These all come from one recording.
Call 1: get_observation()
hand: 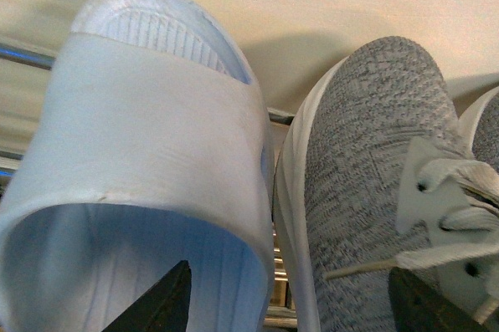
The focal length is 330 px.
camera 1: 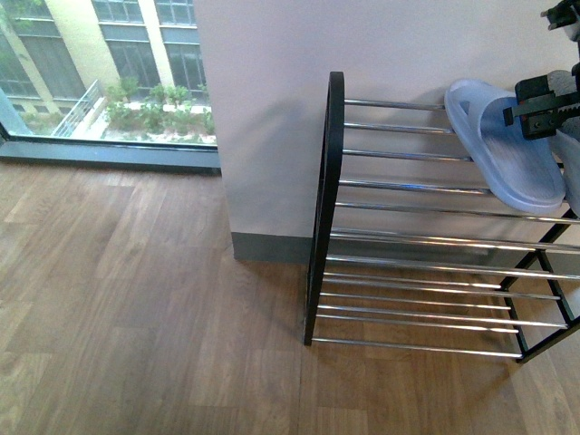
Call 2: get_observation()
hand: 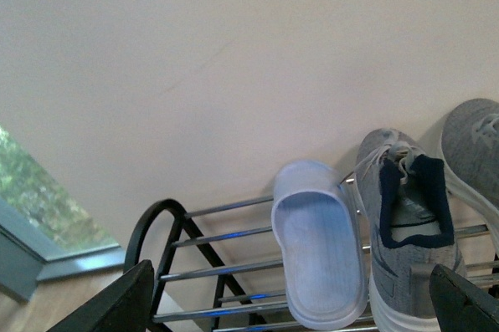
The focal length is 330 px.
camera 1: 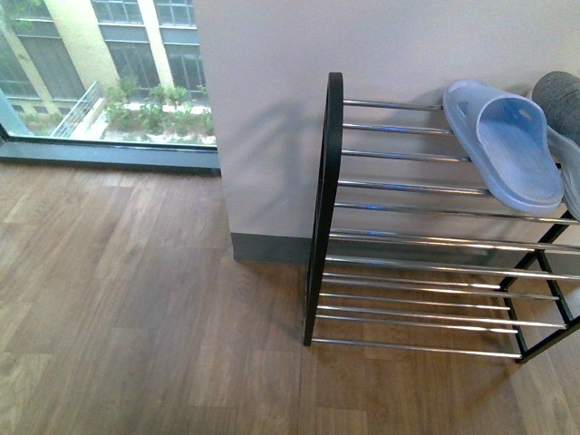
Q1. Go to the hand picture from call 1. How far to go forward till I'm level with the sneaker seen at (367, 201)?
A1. 27 mm

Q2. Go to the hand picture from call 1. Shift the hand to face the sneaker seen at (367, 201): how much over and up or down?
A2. Right: 28 mm, then up: 9 mm

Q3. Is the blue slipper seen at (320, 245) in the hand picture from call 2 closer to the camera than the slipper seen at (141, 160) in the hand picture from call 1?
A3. No

